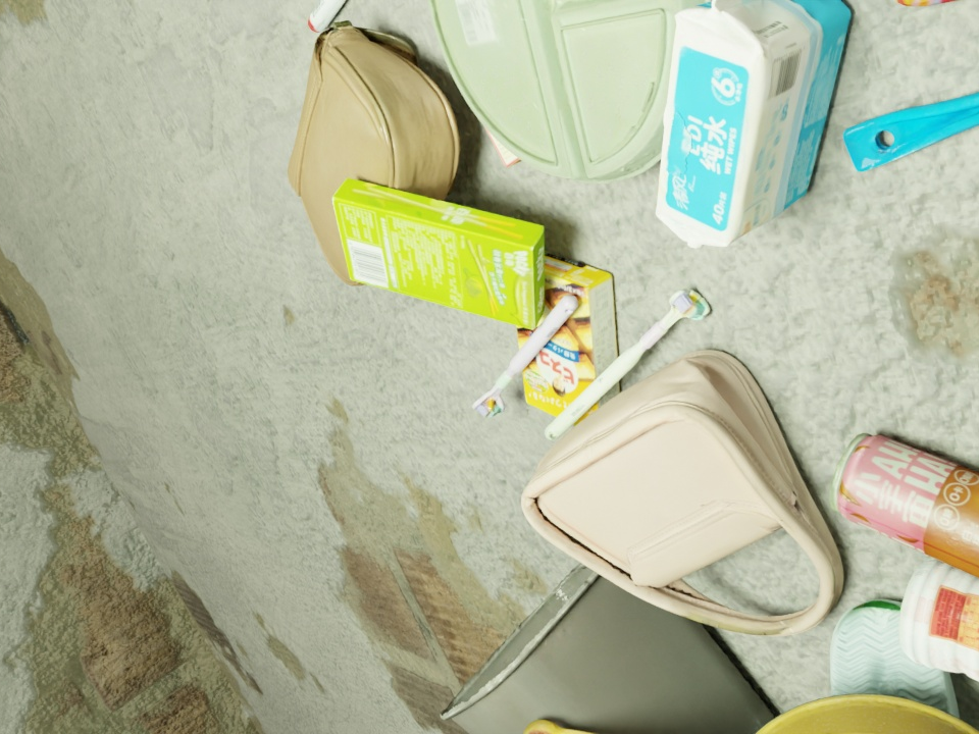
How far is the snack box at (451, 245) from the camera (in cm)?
69.5
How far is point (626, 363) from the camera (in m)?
0.689
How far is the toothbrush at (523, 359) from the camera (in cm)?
75.4
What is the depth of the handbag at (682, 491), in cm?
69.2
